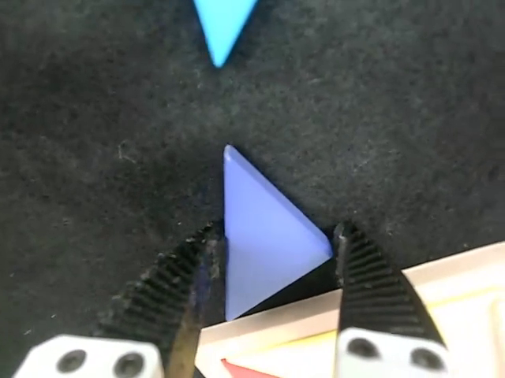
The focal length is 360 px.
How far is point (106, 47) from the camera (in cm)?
9.0
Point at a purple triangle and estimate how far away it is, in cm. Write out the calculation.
Position in the image: (260, 235)
Endpoints: (225, 233), (321, 231)
Size in pixels = sqrt((321 - 225)^2 + (233 - 231)^2) = 96 px
Actual size ≈ 3.0 cm
Distance from the camera = focal length * actual size / size in pixels = 360 * 3.0 / 96 = 11.2 cm
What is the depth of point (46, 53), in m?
0.090
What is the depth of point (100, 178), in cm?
10.8
